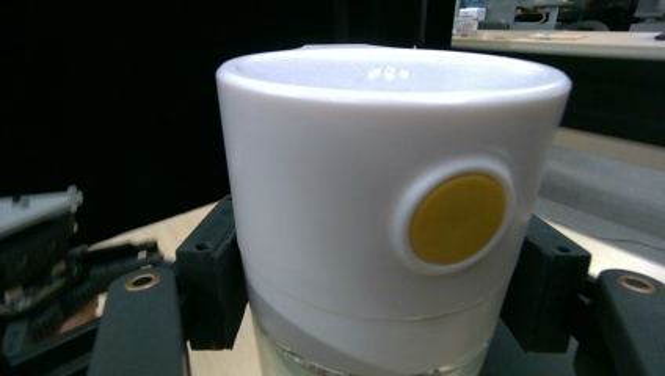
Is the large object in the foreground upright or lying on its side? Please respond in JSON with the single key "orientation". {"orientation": "upright"}
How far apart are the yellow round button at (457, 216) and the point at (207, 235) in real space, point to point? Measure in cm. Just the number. 5.3
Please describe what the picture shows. A black two-jawed gripper holds a white, rounded container-like object with a yellow circle on its side and a clear lower part.
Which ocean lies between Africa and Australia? The Indian Ocean lies between Africa and Australia.
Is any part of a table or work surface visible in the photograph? Yes, it is.
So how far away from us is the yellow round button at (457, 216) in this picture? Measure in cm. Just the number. 5.3
